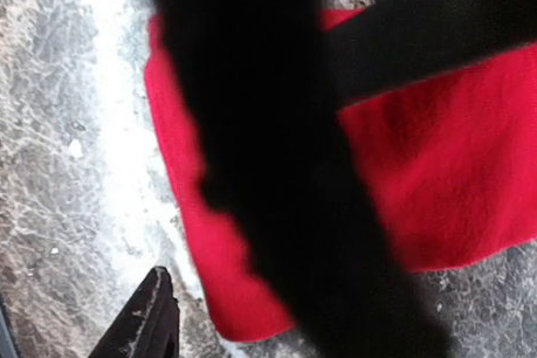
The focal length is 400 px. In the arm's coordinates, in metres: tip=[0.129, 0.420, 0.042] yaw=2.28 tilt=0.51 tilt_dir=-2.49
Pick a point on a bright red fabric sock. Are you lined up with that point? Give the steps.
Bright red fabric sock: at (466, 153)
Going straight down, the gripper lands at: (248, 246)
Gap right in the picture ≈ 0.063 m
Gap up in the picture ≈ 0.026 m
Picture right, in the arm's axes = (cos(yaw), sin(yaw)) = (cos(2.28), sin(2.28)) = (-0.651, 0.759)
Picture up, in the arm's axes = (-sin(yaw), cos(yaw)) = (-0.759, -0.651)
Move = gap right × picture right + gap up × picture up = 0.063 × (-0.651, 0.759) + 0.026 × (-0.759, -0.651) = (-0.061, 0.031) m
Target = tip + move = (0.129, 0.420) + (-0.061, 0.031) = (0.068, 0.451) m
Length of the move = √((-0.061)² + 0.031²) = 0.068 m
Lined up (within 0.02 m)? 0.068 ≥ 0.02, so no
